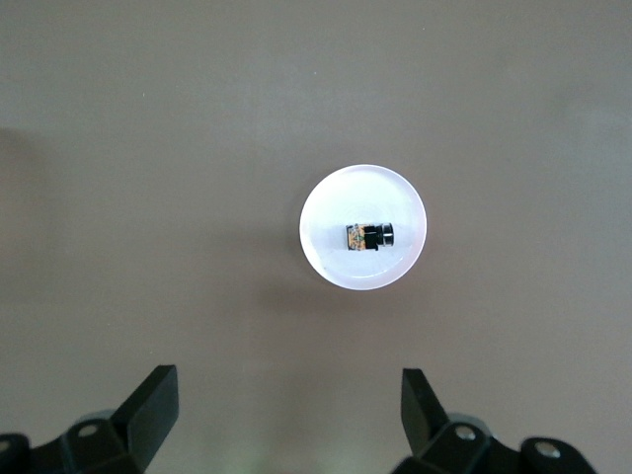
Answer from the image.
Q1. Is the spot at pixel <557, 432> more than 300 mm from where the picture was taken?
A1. Yes.

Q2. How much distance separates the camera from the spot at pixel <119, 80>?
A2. Roughly 529 mm.

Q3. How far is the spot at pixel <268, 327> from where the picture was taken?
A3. Roughly 601 mm.

